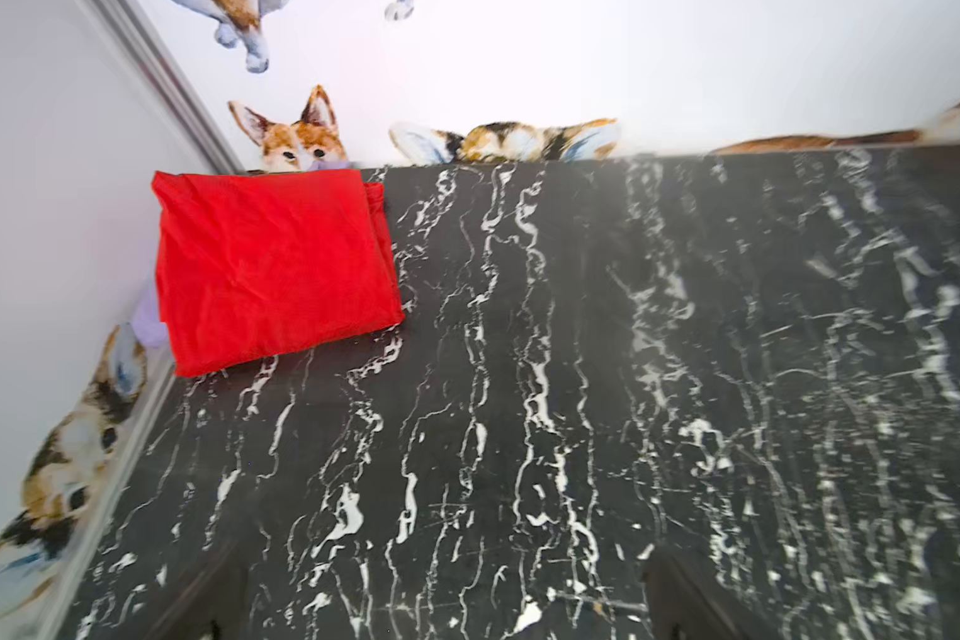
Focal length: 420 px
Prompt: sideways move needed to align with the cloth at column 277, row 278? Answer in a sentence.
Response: Lining my fingers up with the cloth at column 277, row 278 takes a sideways move of 17.4 centimetres left.

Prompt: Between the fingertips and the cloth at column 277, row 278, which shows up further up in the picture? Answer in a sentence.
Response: In the picture, the cloth at column 277, row 278 appears further up.

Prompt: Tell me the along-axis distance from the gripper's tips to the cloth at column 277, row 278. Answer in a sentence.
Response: Only counting the approach direction, the cloth at column 277, row 278 is forward of the fingertip plane by 34.5 centimetres.

